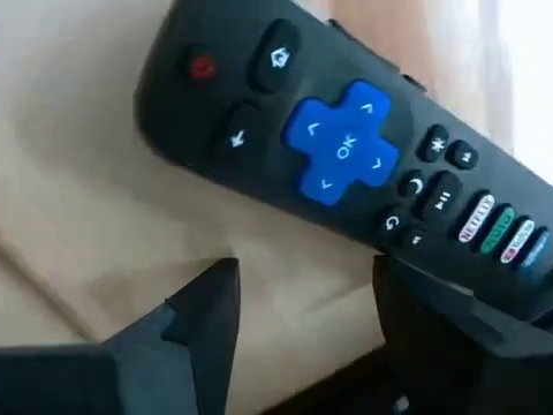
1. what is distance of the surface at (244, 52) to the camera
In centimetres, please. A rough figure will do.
Around 7 cm.
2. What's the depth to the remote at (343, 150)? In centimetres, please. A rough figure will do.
Around 9 cm.
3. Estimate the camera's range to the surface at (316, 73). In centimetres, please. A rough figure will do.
Around 8 cm.
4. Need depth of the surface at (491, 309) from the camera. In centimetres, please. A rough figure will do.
Around 7 cm.
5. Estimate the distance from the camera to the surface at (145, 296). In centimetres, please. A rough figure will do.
Around 9 cm.
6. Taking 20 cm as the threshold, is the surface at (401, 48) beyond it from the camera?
No.
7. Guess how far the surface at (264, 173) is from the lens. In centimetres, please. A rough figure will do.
Around 8 cm.
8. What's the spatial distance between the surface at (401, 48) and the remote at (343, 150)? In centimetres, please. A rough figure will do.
Around 3 cm.
